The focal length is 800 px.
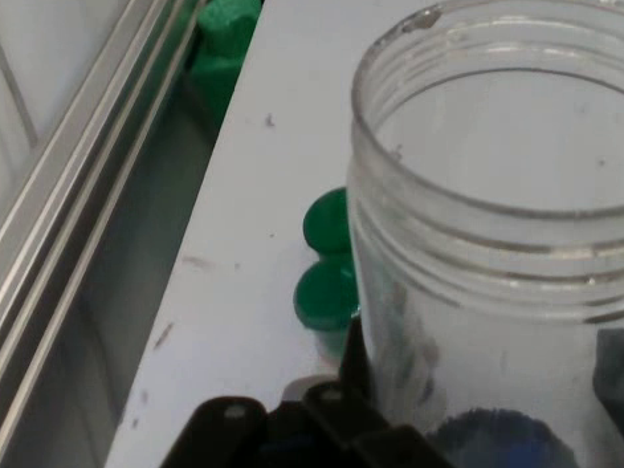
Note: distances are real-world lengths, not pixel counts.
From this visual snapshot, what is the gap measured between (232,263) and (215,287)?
0.74 inches

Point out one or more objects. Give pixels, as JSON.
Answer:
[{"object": "jar", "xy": [539, 231]}]

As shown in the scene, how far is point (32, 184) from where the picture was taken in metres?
0.640

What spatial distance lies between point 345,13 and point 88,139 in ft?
0.765

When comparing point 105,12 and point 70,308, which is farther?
point 105,12

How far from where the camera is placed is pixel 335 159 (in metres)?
0.521

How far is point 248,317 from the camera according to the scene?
0.454m

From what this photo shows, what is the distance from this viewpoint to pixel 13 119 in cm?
68.8

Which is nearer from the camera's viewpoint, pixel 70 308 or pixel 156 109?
pixel 70 308

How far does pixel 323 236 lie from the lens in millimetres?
328

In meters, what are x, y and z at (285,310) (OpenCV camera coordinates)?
(-0.015, 0.043, 0.447)

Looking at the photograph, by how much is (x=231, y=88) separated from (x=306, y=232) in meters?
0.552

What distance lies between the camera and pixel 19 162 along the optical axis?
0.683 meters

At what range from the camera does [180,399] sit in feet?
1.410

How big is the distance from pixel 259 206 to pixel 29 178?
23.4cm

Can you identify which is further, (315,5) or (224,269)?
(315,5)

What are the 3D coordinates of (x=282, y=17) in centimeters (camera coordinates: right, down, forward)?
(-2.4, -18.2, 67.2)

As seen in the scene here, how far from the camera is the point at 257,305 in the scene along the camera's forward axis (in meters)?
0.457
